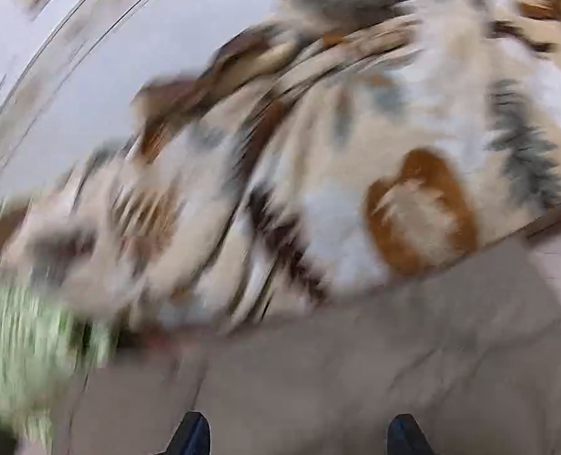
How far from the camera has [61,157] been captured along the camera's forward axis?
73.4 centimetres

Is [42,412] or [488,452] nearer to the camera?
[488,452]

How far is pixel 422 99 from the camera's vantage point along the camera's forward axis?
0.340m

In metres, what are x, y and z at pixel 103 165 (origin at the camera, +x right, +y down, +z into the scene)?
(-0.291, -0.115, 0.604)

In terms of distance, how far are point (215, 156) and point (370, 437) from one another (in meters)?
0.358

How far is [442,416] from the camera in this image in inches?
6.84

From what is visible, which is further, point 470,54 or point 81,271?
point 81,271

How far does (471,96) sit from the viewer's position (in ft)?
1.026

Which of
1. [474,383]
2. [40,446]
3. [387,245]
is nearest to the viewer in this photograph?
[474,383]

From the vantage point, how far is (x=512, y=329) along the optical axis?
0.607ft

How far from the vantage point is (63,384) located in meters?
0.477

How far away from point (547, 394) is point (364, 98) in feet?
1.055

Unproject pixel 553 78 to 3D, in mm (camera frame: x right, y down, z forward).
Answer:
(263, -169, 303)

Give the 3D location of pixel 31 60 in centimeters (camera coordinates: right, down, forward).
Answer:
(-50.0, -37.7, 63.5)

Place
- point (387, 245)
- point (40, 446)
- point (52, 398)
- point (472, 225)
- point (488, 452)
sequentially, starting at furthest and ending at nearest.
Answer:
point (40, 446) > point (52, 398) > point (387, 245) > point (472, 225) > point (488, 452)

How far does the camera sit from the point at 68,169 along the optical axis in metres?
0.747

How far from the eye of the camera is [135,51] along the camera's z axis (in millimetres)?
621

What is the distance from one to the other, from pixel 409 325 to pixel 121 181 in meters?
0.474

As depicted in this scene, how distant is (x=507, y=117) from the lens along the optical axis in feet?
0.965

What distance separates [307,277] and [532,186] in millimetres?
239

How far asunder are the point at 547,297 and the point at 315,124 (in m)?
0.281

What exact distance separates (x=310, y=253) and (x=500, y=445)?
275 mm
